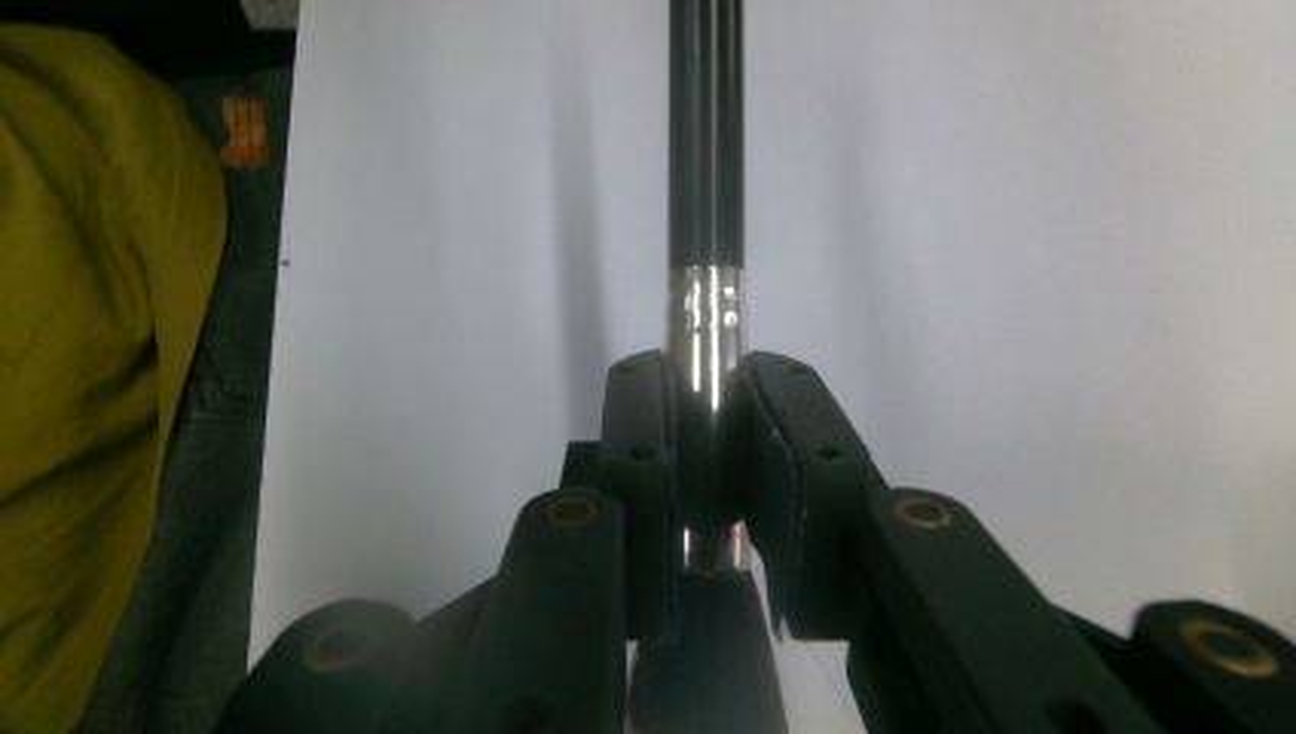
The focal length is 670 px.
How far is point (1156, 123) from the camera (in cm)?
21.3
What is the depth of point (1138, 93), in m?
0.215
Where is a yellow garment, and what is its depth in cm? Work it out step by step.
Location: (111, 169)
Opposite edges: (113, 47), (113, 637)
Apparent size = 637 - 47 = 590 px
Physical size ≈ 24.9 cm
Depth = focal length · physical size / apparent size = 670 · 24.9 / 590 = 28.3 cm
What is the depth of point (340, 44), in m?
0.210
